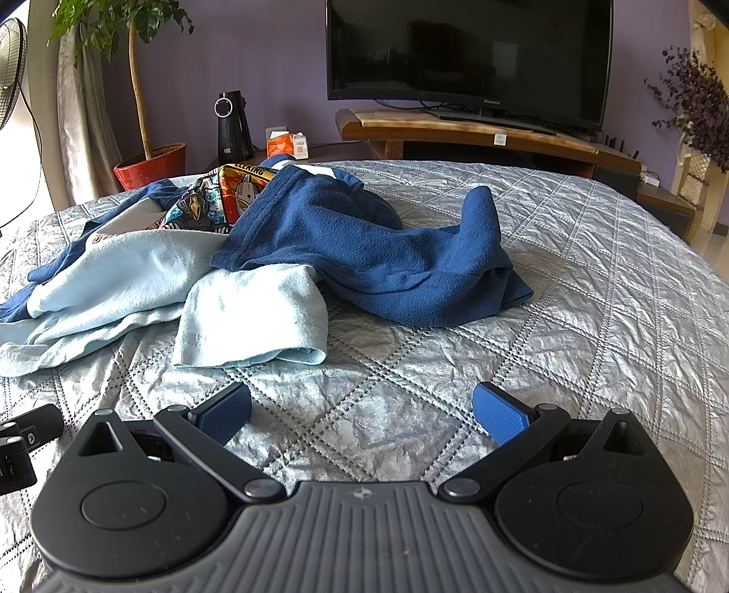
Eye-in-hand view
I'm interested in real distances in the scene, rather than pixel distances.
What's the length of the vector from the spot at (x=466, y=368) to the spot at (x=224, y=466)? 13.7 cm
For this image, is the spot at (x=178, y=524) less than 2 cm away from the camera? (Y/N) N
What distance separates the spot at (x=466, y=368) from the camera? 17.2 cm
Is the separation between the spot at (x=224, y=466) and the camera under 9 cm? (Y/N) Y
What's the distance from my viewpoint to the spot at (x=394, y=92)? 75.6 cm
How distant is the spot at (x=268, y=392) from the spot at (x=394, y=92)? 88.5 cm
